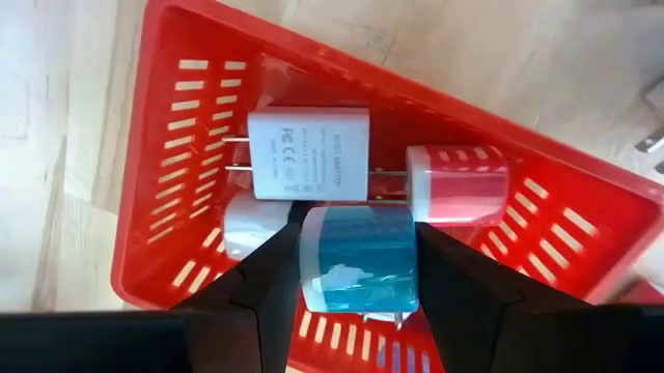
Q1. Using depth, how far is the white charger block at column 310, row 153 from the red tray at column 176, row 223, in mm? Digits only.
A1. 68

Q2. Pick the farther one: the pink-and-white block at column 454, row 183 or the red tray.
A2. red tray

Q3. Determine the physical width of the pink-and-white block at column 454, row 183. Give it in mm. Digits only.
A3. 36

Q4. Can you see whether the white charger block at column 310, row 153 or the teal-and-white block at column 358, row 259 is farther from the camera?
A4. white charger block

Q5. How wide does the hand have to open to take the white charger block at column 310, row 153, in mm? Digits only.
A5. 48

